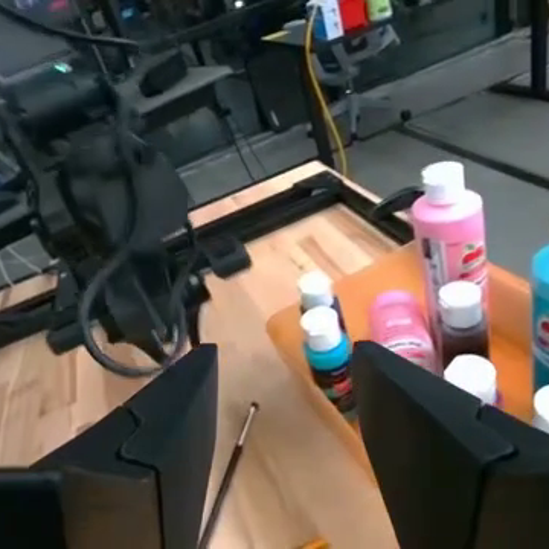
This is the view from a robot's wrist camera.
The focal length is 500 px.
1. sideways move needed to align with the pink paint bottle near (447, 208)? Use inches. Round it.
5in to the right
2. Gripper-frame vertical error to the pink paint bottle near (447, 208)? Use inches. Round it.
1in down
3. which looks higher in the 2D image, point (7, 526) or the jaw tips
the jaw tips
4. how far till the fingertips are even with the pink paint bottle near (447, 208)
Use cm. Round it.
~26cm
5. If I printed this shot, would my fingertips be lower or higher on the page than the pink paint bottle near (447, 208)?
lower
